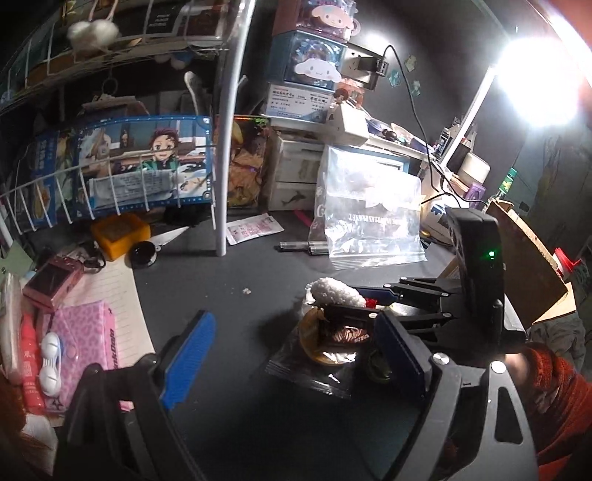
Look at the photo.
**Question:** From where the camera sits, does the spot at 433,254 lie nearer than the spot at 231,167? Yes or no?
**Answer:** No

**Question:** please estimate depth for the spot at 242,328
Reply in plain English.
**Answer:** 22.3 centimetres.

**Question:** How far would I have to move to get from the spot at 271,389 to the dark flat packet seen at 318,366 in a straight line? Reply in plain English.
**Answer:** That's roughly 5.4 centimetres.

